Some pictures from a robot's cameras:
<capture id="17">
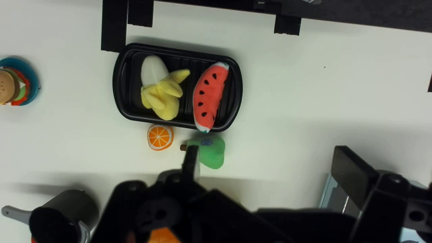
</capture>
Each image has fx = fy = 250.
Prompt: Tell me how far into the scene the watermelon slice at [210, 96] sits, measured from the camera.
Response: about 46.8cm

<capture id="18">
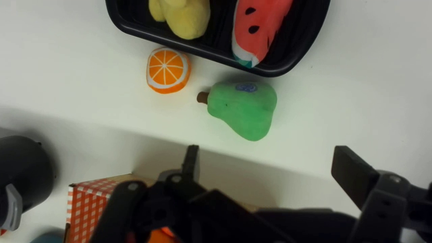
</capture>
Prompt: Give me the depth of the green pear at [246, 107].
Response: about 26.7cm

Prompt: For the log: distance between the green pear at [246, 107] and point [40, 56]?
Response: about 30.4cm

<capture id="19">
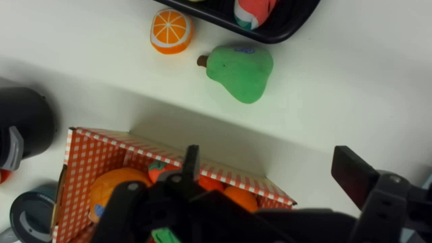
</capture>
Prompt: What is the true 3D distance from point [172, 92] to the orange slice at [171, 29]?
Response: about 8.9cm

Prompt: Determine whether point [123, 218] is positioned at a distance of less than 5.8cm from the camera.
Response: no

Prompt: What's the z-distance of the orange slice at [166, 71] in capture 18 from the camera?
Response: about 28.9cm

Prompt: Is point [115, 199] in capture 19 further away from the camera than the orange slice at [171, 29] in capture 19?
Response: no

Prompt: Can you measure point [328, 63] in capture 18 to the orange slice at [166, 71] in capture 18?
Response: about 19.5cm

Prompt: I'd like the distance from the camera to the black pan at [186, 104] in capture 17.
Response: about 52.2cm

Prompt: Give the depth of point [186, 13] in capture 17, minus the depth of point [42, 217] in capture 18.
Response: 8.3cm

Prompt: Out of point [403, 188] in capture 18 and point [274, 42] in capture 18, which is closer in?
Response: point [403, 188] in capture 18

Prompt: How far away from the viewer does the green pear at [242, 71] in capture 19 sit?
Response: about 27.9cm

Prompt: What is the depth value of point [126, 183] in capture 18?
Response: about 10.8cm

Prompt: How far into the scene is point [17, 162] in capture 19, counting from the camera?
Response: about 31.5cm

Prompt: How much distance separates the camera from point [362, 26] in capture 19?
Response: about 30.4cm

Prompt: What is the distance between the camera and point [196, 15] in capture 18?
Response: about 26.7cm

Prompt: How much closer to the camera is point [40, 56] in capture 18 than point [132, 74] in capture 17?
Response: 15.5cm

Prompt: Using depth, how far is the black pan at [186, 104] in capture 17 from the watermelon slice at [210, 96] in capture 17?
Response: about 7.6cm

